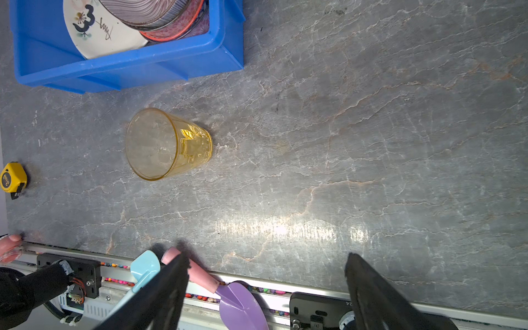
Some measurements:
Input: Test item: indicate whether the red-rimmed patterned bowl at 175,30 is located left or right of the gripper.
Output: Hmm, left.
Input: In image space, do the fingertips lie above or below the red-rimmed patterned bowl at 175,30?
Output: In the shot, the fingertips are below the red-rimmed patterned bowl at 175,30.
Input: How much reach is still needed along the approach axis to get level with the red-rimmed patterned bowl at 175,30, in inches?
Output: It's 7.2 in.
